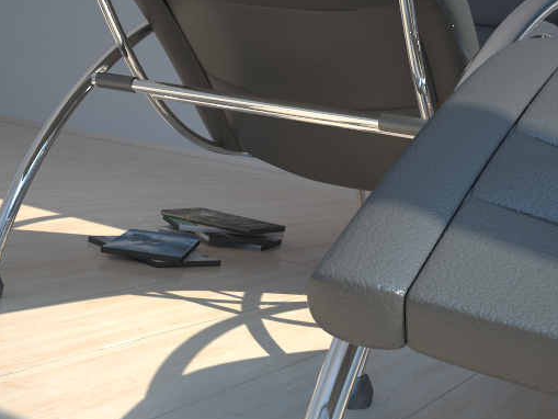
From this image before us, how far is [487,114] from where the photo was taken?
0.80 meters

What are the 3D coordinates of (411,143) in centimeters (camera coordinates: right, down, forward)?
(11, -5, 77)

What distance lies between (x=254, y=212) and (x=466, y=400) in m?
2.02

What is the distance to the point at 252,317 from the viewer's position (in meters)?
1.92

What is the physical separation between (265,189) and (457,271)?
12.2ft

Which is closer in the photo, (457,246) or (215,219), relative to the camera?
(457,246)

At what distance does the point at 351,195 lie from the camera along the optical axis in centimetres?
453

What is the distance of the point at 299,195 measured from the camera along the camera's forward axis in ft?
13.9

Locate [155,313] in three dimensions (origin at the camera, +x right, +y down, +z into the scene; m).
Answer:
(-0.24, 0.20, 1.86)

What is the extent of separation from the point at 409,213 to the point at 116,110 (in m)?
5.24

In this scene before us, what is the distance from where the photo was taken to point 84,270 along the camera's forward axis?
2.17 meters

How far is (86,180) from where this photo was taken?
3.78 m

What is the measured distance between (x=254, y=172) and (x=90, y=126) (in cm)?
133

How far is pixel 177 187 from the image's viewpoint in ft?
13.0

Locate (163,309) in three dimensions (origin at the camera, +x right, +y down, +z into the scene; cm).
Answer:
(-22, 20, 190)

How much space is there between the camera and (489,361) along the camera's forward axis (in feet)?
1.88

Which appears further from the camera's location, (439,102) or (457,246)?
(439,102)

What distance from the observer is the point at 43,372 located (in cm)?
143

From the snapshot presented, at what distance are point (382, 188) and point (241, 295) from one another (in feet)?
4.69

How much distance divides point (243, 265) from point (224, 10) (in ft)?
2.62

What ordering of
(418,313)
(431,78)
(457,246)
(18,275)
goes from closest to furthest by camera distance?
(418,313), (457,246), (431,78), (18,275)

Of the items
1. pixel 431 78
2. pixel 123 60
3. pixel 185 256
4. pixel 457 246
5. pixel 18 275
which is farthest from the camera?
pixel 123 60

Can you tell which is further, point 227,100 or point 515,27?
point 227,100
